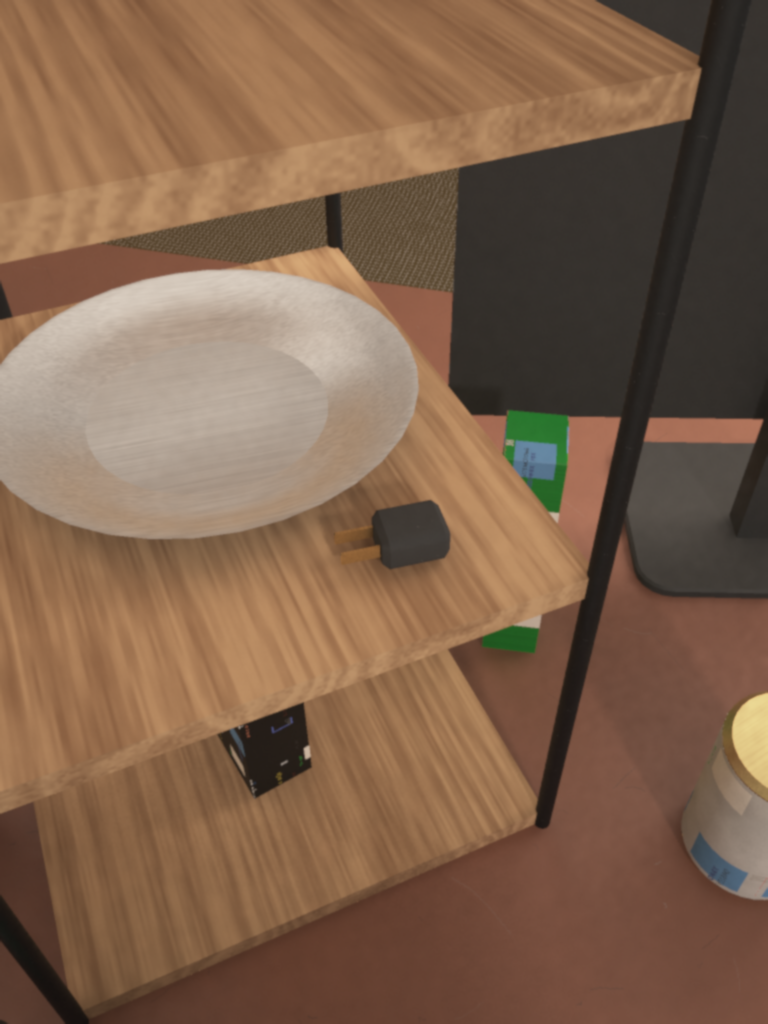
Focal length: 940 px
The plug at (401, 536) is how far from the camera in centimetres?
40.7 cm

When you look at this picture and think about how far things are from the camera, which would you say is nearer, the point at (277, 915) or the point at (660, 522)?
the point at (277, 915)

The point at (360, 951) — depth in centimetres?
52.4 cm

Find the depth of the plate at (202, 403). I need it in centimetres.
49.7 cm

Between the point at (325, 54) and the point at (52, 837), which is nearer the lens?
the point at (325, 54)

